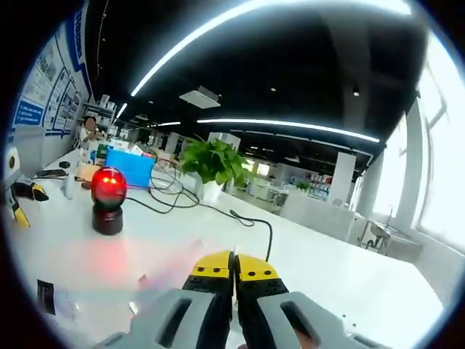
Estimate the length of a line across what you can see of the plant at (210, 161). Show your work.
True span: about 29.7 cm
Edge pixels: (183, 161), (245, 161)
Apparent span = 245 - 183 = 62 px
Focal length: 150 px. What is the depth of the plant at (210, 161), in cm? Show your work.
Depth = focal length * true span / apparent span = 150 * 29.7 / 62 = 71.9 cm
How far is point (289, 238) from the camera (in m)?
0.539
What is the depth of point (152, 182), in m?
0.733
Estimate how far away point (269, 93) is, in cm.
288.8
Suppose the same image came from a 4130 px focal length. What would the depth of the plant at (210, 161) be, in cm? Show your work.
Depth = focal length * true span / apparent span = 4130 * 29.7 / 62 = 1978.4 cm
